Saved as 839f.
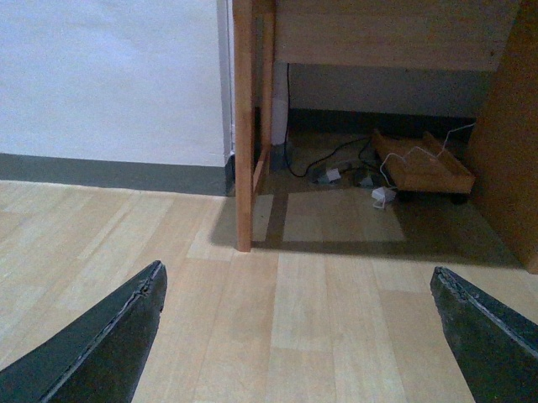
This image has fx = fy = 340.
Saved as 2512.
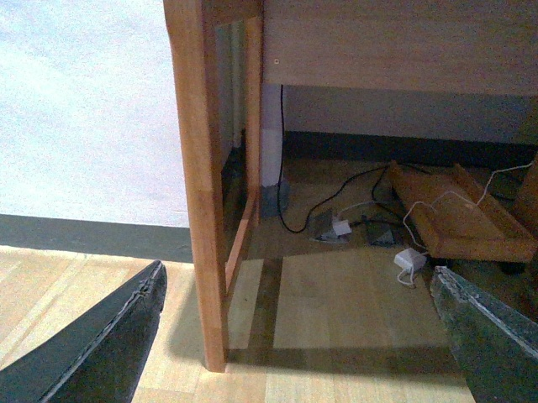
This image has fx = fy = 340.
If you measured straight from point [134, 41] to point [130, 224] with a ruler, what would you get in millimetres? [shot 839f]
556
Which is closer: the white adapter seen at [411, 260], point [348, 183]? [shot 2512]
white adapter seen at [411, 260]
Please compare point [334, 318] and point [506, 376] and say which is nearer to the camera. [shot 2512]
point [506, 376]
